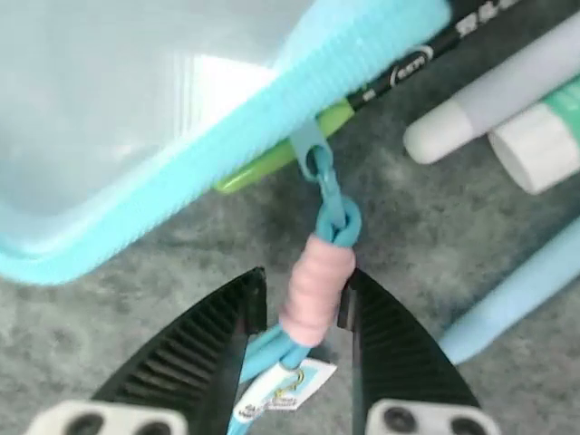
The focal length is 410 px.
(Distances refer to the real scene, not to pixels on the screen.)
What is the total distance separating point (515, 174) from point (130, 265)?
11.6cm

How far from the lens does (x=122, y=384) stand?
0.08 metres

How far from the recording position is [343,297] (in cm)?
11.9

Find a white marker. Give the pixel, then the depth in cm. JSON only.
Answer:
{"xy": [507, 100], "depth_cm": 10.1}

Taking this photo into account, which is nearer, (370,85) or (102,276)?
(370,85)

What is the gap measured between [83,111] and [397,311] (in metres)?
0.10

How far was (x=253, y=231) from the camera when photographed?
0.12m

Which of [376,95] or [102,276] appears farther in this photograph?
[102,276]

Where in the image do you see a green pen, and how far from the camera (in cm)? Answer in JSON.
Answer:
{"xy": [271, 162], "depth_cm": 11.1}

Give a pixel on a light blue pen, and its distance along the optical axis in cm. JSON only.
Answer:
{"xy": [516, 300], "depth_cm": 12.5}

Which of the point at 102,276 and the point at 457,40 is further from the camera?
the point at 102,276

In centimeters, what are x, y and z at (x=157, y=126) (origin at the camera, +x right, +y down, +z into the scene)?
(-3.9, -2.5, 11.2)

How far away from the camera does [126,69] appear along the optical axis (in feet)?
0.35

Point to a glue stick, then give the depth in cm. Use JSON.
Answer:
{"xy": [544, 136], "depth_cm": 10.0}

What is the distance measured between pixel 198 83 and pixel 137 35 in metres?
0.02

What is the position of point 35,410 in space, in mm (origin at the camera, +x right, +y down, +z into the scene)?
(-104, 76, 160)

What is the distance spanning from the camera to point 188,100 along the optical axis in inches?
4.29

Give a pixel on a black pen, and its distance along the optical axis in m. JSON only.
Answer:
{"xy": [409, 68], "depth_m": 0.100}

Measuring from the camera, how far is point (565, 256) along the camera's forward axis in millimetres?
119

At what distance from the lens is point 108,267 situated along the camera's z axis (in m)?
0.13

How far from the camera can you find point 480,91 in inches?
4.02

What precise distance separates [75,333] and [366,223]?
0.11 metres
